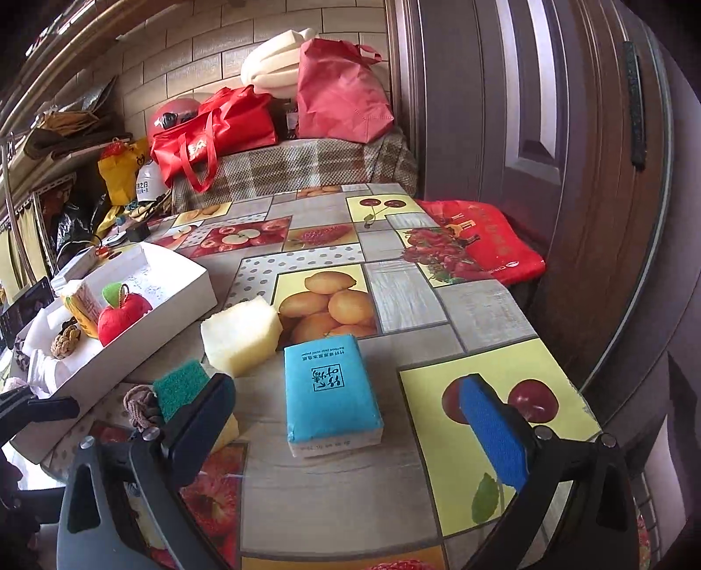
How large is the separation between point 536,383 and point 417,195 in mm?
662

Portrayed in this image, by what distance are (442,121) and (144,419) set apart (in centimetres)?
79.7

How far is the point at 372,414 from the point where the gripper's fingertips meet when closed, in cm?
2.7

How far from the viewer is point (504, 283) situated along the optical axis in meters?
0.464

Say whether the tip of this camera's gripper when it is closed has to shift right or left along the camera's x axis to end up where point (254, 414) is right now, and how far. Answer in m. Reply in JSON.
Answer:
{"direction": "left", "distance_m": 0.063}

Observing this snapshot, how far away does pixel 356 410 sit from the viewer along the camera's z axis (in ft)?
0.436

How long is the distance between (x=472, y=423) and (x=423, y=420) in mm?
64

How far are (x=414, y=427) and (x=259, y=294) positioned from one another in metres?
0.206

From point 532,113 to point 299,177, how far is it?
0.611 metres

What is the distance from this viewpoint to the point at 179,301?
0.737 ft

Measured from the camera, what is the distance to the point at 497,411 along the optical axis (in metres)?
0.077

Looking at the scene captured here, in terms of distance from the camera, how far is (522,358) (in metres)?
0.173

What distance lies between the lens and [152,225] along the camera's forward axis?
567 millimetres

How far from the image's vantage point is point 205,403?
0.268 ft

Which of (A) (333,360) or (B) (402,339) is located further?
(B) (402,339)

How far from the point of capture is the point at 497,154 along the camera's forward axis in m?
0.551

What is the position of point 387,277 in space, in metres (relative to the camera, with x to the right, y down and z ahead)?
(0.042, -0.021, 0.281)

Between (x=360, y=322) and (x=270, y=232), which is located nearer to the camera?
(x=360, y=322)

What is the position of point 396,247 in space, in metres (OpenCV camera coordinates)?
(0.062, -0.063, 0.336)

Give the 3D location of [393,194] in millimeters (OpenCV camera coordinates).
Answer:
(94, -210, 518)

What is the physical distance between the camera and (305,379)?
0.499 ft

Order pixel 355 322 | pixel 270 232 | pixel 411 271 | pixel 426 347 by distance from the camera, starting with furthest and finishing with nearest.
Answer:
1. pixel 270 232
2. pixel 411 271
3. pixel 355 322
4. pixel 426 347

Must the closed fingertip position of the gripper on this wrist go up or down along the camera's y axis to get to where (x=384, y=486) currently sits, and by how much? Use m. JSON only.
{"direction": "down", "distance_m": 0.064}

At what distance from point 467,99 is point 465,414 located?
772mm

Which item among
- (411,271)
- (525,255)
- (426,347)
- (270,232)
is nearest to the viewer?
(426,347)

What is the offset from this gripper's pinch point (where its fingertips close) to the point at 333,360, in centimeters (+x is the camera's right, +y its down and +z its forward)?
(-1.0, 0.2, 3.3)
